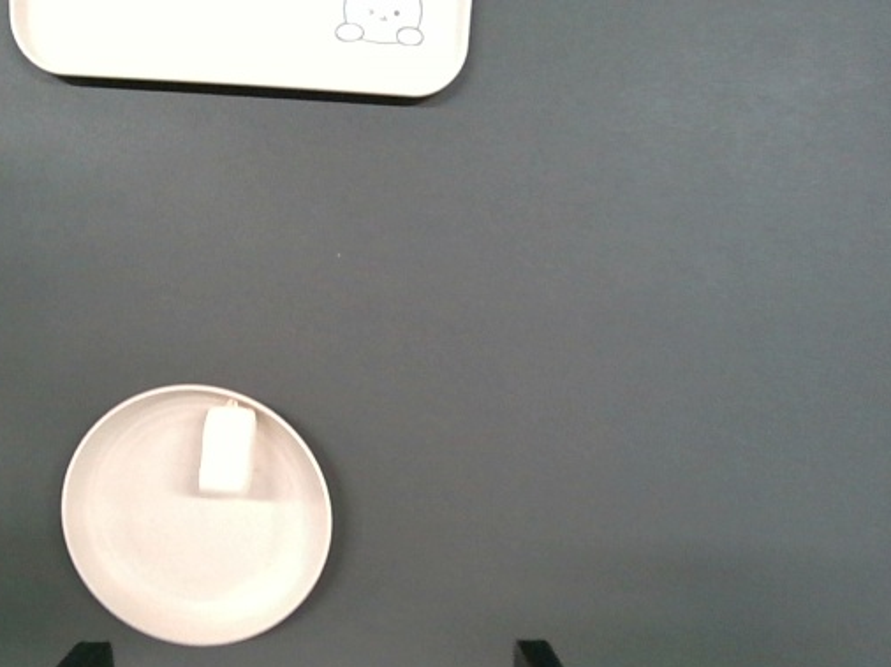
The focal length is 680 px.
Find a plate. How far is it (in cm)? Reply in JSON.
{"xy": [198, 567], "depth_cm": 52.5}
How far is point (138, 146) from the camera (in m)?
0.474
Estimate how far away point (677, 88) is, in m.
0.466
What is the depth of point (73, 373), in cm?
50.2
